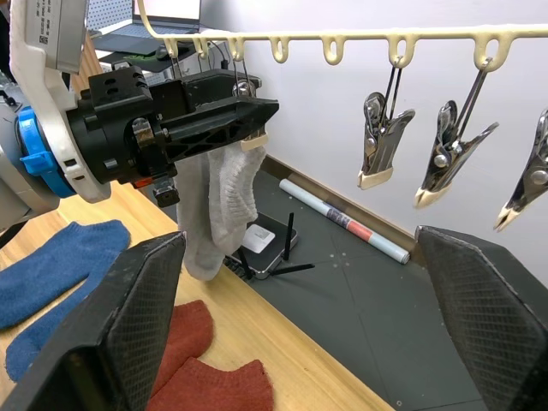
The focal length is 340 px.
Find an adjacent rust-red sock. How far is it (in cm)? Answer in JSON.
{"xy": [199, 387], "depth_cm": 29.3}
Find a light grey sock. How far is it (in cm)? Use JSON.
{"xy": [235, 166], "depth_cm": 24.6}
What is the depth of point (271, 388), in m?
0.292
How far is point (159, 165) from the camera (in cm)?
17.9
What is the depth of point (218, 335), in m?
0.342
